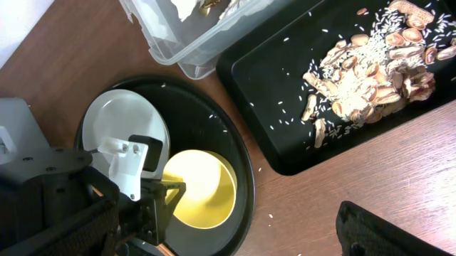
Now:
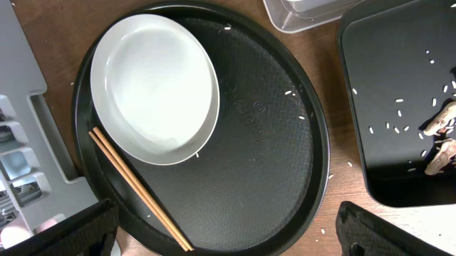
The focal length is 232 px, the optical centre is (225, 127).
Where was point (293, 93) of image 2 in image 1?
[214, 116]
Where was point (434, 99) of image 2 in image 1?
[299, 96]
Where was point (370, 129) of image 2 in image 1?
[271, 126]
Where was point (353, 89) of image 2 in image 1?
[250, 103]
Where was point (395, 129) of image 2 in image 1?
[286, 122]
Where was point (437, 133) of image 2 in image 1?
[311, 117]
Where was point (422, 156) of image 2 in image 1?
[310, 135]
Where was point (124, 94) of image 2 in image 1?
hidden
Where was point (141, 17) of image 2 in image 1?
[108, 93]
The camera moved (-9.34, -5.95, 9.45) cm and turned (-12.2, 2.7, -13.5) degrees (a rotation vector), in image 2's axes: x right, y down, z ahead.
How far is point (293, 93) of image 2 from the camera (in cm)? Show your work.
Same point in image 1: (214, 116)
Lens distortion: small
With the camera's turn undone = (214, 116) rotated by (12.2, -2.7, 13.5) degrees = (211, 62)
Shift in x = 211 − 293 = -82 px
Pixels from centre = 211 − 225 = -14 px
Depth = (focal length × move right − pixels from centre × move ahead) ÷ shift = (232 × (-9.34) − (-14) × 9.45) ÷ (-82) = (-2166.88 − (-132.3)) ÷ (-82) = -2034.58 ÷ (-82) = 24.8 cm
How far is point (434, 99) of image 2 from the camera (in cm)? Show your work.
Same point in image 1: (299, 96)
Lens distortion: small
With the camera's turn undone = (299, 96) rotated by (12.2, -2.7, 13.5) degrees = (301, 63)
Shift in x = 301 − 434 = -133 px
Pixels from centre = 301 − 225 = 76 px
Depth = (focal length × move right − pixels from centre × move ahead) ÷ shift = (232 × (-9.34) − 76 × 9.45) ÷ (-133) = (-2166.88 − 718.2) ÷ (-133) = -2885.08 ÷ (-133) = 21.7 cm
